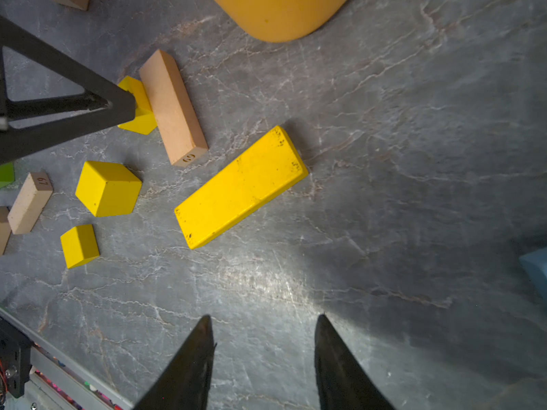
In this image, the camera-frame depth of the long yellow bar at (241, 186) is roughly 0.14 m.
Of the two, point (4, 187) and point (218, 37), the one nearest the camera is point (218, 37).
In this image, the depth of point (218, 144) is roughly 0.16 m.
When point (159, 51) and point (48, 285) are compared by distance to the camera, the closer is point (159, 51).
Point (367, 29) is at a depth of 0.12 m.
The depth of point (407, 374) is 0.12 m.
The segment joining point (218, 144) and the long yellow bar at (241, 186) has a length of 0.04 m.
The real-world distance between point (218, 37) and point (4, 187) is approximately 0.35 m.
